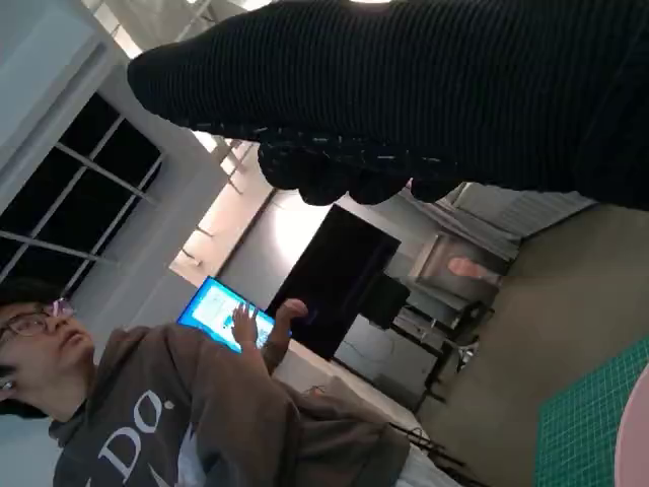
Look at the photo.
Question: Out of point (208, 447) and point (309, 414), which one is the farther away?
Answer: point (309, 414)

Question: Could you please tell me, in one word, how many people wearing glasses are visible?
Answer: One

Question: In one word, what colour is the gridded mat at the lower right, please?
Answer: Green

Question: Find the depth of point (366, 453). In cm, please. Number only.
Answer: 60.6

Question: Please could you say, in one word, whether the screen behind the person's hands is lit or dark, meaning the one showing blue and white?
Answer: Lit

Question: Could you tell me how far apart point (169, 410) and the brown hoodie @ (152, 406) really are (cm)? Number only.
Answer: 3.1

